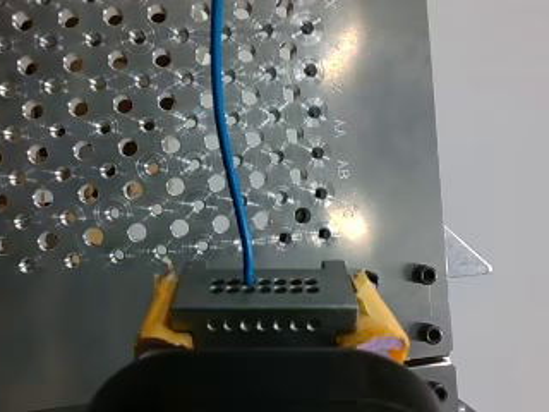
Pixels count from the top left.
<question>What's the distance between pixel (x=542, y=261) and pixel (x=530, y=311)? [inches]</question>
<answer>1.1</answer>
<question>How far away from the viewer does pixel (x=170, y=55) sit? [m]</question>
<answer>0.243</answer>
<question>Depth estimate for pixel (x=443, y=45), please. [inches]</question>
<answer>11.3</answer>
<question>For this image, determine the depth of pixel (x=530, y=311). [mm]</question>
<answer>295</answer>
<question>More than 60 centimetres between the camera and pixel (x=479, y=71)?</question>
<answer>nope</answer>
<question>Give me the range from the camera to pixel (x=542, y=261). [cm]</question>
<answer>29.6</answer>
